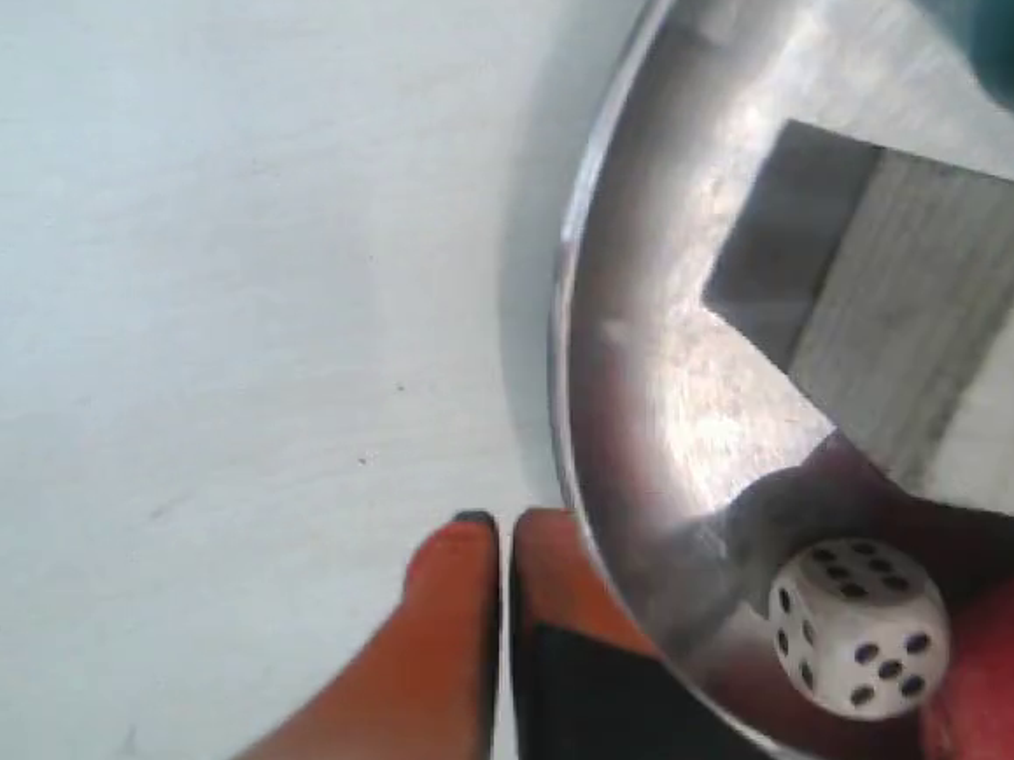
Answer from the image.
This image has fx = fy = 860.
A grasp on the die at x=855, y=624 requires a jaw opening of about 36 millimetres.
